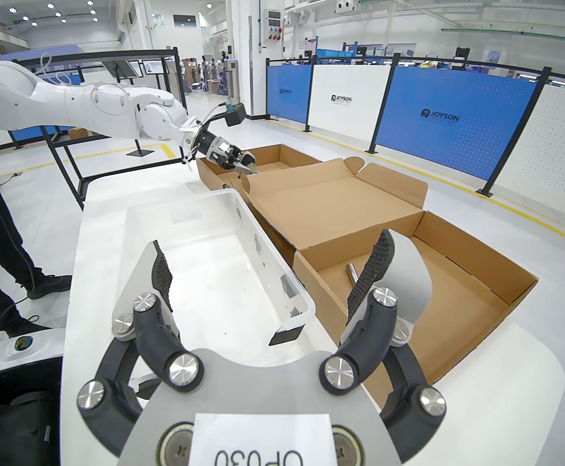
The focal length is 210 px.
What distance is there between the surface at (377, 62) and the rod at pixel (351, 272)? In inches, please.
About 138.8 in
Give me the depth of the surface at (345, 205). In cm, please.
About 45.7 cm
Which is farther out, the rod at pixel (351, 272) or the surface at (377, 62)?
The surface at (377, 62)
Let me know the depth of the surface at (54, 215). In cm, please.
About 164.6 cm
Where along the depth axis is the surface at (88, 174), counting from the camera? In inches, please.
About 84.2 in
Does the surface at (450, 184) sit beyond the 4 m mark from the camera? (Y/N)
N
